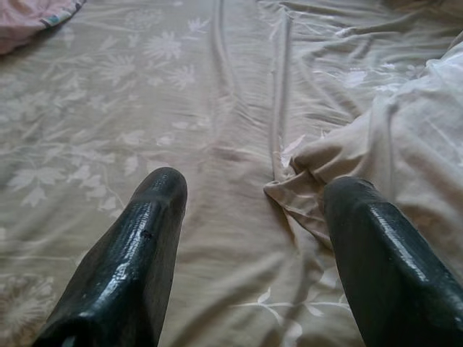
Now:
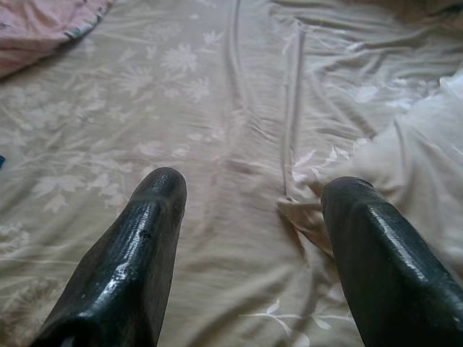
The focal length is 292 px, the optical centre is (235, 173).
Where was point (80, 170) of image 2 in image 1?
[60, 162]
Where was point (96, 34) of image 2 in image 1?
[75, 22]
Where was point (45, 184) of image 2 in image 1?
[23, 177]
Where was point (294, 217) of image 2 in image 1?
[283, 203]
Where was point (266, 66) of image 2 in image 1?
[253, 52]
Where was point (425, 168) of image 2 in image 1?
[416, 148]
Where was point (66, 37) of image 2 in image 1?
[43, 25]
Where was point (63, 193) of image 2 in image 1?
[42, 186]
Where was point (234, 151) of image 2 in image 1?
[220, 138]
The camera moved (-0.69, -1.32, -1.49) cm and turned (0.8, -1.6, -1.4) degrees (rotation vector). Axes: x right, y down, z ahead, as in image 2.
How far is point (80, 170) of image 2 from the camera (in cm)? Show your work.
Match in image 1: (60, 162)
Lens distortion: small
With the camera's turn undone = (60, 162) rotated by (-0.8, 1.6, 1.4) degrees = (71, 162)
Shift in x = 71 - 80 = -9 px, too small to triangulate
Depth ≈ 46.2 cm
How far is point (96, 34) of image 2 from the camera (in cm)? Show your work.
Match in image 1: (75, 22)
Lens distortion: small
With the camera's turn undone = (75, 22) rotated by (-0.8, 1.6, 1.4) degrees = (90, 26)
Shift in y = 26 - 34 = -8 px, too small to triangulate
Depth ≈ 67.4 cm
